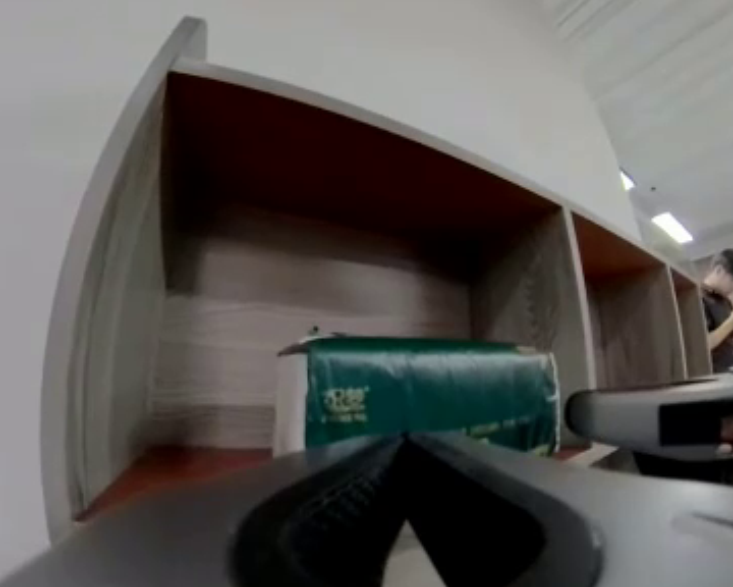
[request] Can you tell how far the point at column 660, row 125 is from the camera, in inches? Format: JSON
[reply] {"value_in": 55.0}
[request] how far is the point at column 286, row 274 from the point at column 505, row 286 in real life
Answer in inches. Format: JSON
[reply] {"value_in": 8.3}
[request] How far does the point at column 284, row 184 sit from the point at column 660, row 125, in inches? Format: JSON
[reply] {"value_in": 102.3}
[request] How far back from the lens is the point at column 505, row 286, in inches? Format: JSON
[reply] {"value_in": 11.3}
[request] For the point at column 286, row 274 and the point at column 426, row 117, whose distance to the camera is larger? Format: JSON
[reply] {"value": "point at column 426, row 117"}
